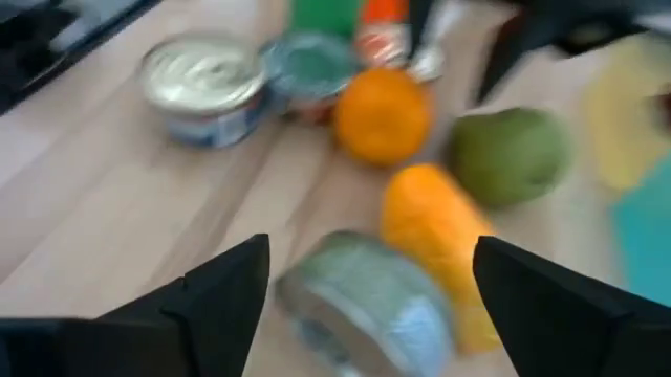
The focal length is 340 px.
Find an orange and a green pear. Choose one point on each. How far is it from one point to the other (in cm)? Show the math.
Orange: pixel (383, 109), depth ~ 23.1 cm
Green pear: pixel (509, 151), depth ~ 23.0 cm
Difference across the image ~ 9.0 cm
Depth difference = 23.1 - 23.0 = 0.1 cm
Straight-line distance = sqrt(difference across the image**2 + depth difference**2) = sqrt(9.0**2 + 0.1**2) = 9.0 cm
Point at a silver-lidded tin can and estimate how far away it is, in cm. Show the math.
Pixel: (201, 69)
Edges: (143, 89), (263, 89)
Apparent size = 263 - 143 = 120 px
Physical size ~ 7.9 cm
Distance from the camera = focal length * physical size / apparent size = 340 * 7.9 / 120 = 22.4 cm
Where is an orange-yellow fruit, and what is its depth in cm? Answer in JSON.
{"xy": [434, 225], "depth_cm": 20.1}
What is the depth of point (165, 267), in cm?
20.4
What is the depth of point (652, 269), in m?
0.243
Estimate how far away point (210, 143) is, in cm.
25.0
